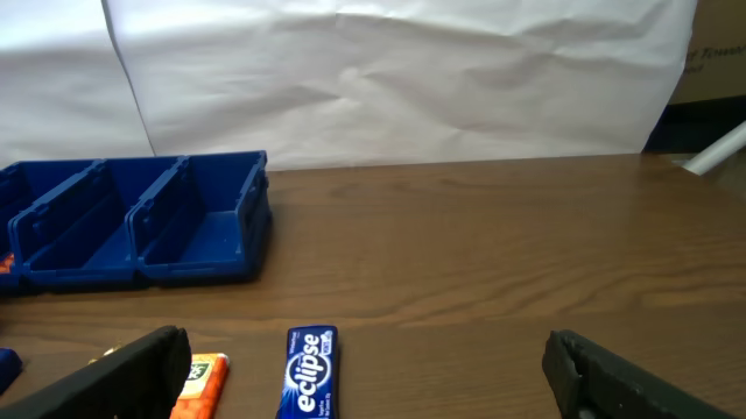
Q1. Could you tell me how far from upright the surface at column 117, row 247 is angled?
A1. About 89°

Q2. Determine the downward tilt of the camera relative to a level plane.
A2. About 30°

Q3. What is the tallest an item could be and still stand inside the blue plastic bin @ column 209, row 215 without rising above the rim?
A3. About 3.1 inches

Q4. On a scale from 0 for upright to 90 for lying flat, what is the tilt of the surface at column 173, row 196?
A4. About 0°

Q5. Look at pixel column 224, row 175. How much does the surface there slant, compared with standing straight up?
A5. About 2°

